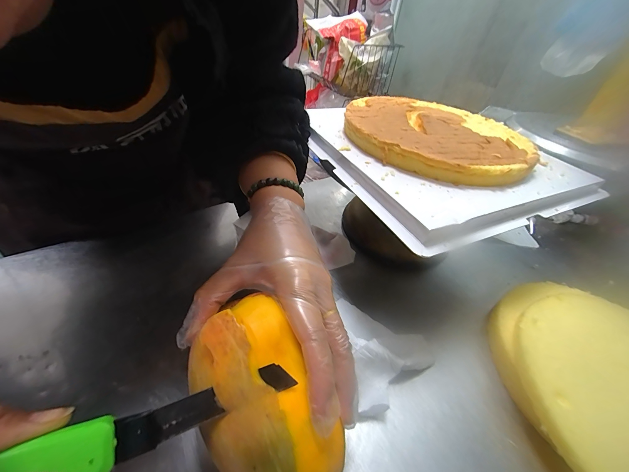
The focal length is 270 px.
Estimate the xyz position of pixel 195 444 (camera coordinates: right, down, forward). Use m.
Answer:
(-0.098, 0.172, 0.223)

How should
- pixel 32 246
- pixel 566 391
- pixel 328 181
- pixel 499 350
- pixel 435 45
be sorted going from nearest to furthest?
pixel 566 391, pixel 499 350, pixel 32 246, pixel 328 181, pixel 435 45

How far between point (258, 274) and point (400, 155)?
0.19 metres

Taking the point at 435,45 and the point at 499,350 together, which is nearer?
the point at 499,350

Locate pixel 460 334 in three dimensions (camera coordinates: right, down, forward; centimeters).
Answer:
(18.5, 12.5, 34.3)

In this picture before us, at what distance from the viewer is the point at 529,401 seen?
0.828 ft

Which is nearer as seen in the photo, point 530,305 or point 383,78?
point 530,305

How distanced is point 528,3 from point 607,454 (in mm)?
1161

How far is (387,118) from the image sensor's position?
0.35 meters

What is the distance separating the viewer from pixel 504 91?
908 millimetres

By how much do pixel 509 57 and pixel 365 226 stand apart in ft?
3.00

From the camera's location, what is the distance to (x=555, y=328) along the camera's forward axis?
0.30 metres

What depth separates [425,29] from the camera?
1046mm

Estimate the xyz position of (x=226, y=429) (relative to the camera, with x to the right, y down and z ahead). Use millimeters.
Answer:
(-53, 116, 163)

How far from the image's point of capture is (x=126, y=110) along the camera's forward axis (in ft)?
0.64

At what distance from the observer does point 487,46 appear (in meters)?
0.95

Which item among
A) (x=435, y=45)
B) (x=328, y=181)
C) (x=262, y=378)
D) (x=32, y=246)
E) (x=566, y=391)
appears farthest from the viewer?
(x=435, y=45)

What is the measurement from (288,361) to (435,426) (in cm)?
17.7

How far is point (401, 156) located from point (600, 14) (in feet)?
2.71

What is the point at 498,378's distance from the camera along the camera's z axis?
11.61 inches

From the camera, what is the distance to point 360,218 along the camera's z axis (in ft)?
1.47

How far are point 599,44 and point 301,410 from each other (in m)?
0.99

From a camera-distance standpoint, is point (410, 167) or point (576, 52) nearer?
point (410, 167)
